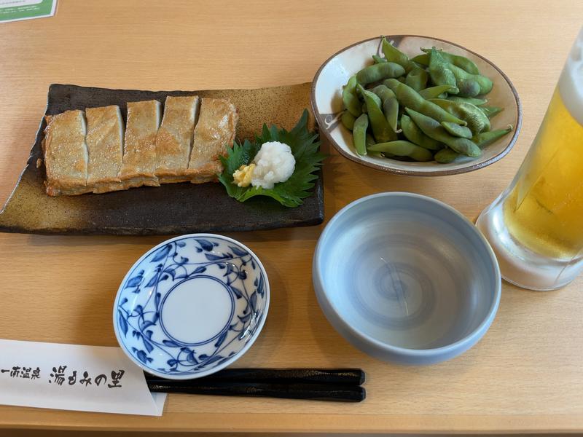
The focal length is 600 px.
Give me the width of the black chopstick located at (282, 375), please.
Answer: 0.9 centimeters.
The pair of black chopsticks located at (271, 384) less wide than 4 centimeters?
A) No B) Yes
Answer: B) Yes
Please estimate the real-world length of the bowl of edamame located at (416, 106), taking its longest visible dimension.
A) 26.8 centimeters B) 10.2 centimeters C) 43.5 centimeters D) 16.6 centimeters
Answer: D) 16.6 centimeters
